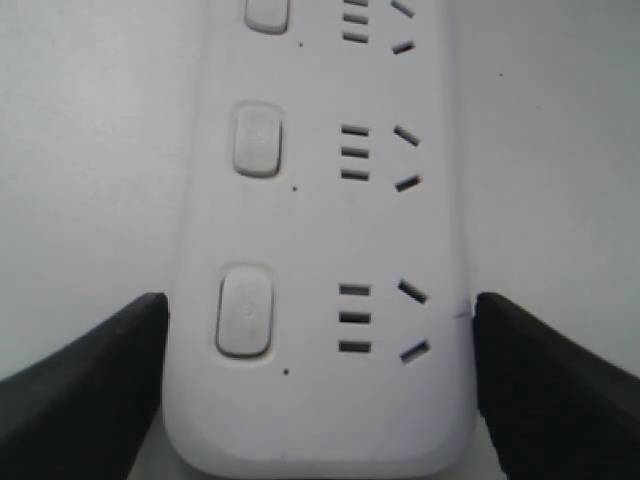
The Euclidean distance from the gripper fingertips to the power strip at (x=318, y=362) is 0.013 m.
